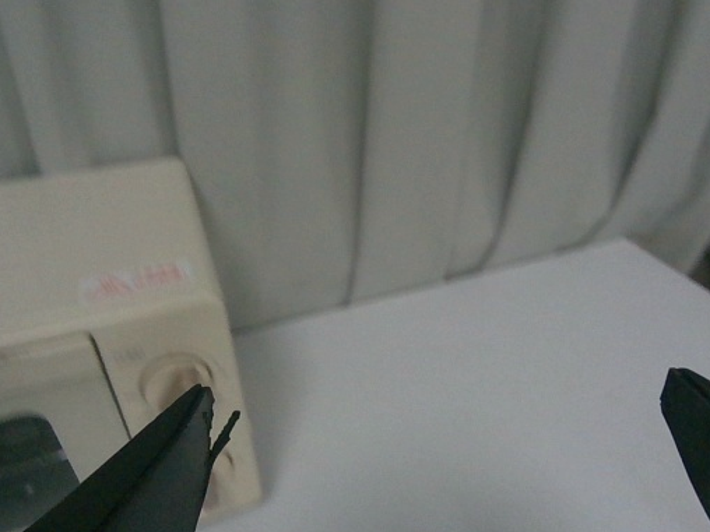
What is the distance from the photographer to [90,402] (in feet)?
0.945

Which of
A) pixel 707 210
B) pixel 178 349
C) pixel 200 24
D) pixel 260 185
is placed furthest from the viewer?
pixel 707 210

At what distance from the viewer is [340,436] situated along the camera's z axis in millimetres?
459

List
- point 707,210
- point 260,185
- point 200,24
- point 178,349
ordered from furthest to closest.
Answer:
point 707,210 → point 260,185 → point 200,24 → point 178,349

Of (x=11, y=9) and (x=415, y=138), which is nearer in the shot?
(x=11, y=9)

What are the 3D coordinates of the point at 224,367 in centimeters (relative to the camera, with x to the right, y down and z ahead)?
(-7.1, 5.6, 30.7)

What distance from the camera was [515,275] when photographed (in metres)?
0.649

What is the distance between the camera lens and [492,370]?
0.523 meters

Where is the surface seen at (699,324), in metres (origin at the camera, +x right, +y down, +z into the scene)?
(0.367, 0.063, 0.580)

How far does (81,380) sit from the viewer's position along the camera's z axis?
279 millimetres

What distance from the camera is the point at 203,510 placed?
36.0 centimetres

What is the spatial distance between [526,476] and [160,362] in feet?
0.963

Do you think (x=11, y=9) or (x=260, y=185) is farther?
(x=260, y=185)

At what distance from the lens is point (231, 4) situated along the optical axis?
38.8 centimetres

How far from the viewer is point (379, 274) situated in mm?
580

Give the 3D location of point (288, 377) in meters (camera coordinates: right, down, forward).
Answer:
(-0.061, 0.103, 0.515)

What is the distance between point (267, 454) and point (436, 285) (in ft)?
0.909

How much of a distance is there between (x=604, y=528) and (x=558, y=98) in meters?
0.358

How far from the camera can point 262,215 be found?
1.623 ft

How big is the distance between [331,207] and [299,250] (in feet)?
0.172

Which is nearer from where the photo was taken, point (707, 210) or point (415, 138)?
point (415, 138)

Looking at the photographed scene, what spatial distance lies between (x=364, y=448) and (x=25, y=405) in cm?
25.4

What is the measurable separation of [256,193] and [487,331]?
0.886 ft
